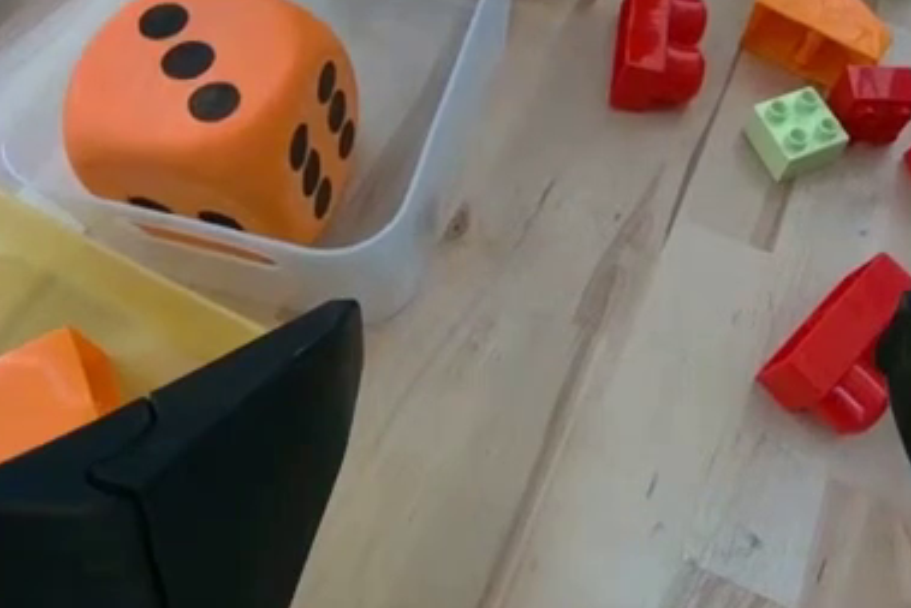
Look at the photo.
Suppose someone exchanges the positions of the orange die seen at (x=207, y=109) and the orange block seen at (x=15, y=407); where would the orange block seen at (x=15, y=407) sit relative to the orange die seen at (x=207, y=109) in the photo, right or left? right
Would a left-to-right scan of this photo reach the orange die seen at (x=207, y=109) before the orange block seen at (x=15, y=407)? no
